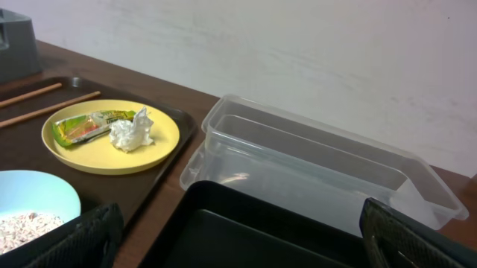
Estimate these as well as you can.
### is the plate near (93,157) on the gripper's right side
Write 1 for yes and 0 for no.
0

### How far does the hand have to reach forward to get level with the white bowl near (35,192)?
112 mm

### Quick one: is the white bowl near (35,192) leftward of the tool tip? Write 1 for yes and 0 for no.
1

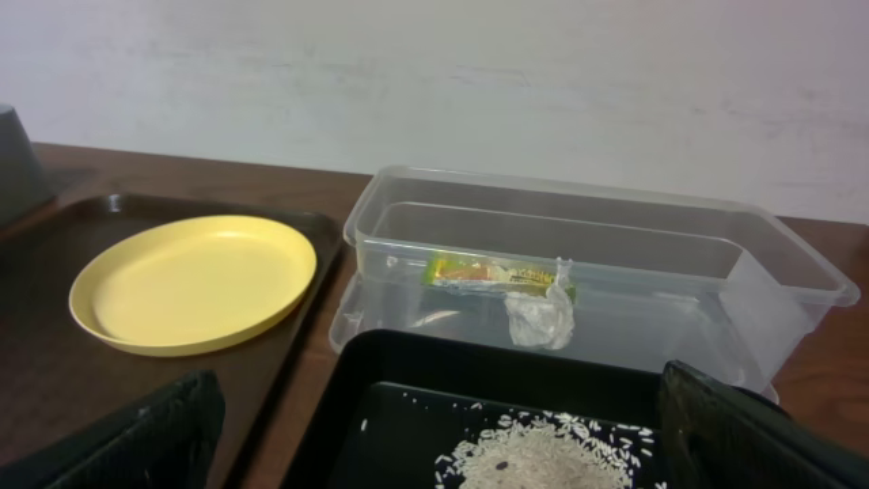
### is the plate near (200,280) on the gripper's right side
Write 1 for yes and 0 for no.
0

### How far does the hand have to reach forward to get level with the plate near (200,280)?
257 mm

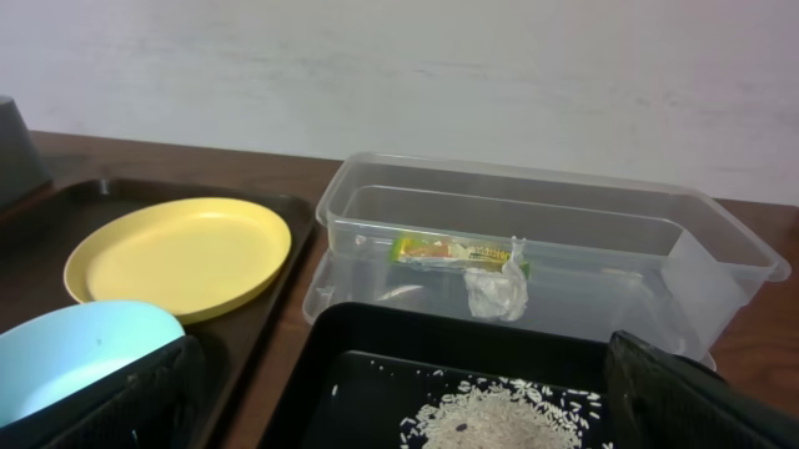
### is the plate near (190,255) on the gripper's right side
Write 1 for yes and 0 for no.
0

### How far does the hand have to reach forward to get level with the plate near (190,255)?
262 mm

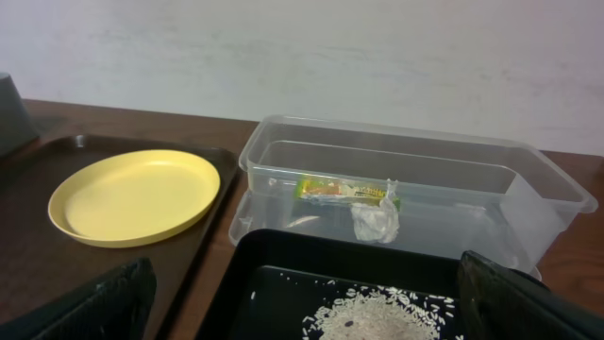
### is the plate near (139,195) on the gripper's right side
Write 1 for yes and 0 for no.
0

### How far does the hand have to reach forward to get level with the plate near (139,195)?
257 mm

